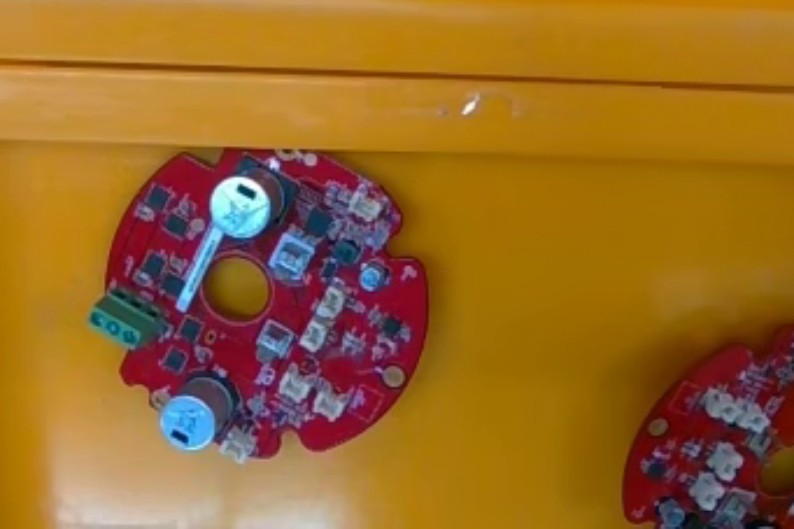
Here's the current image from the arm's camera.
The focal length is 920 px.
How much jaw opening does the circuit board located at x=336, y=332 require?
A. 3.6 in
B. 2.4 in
A
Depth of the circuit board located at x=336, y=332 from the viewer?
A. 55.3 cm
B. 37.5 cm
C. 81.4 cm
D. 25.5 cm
D
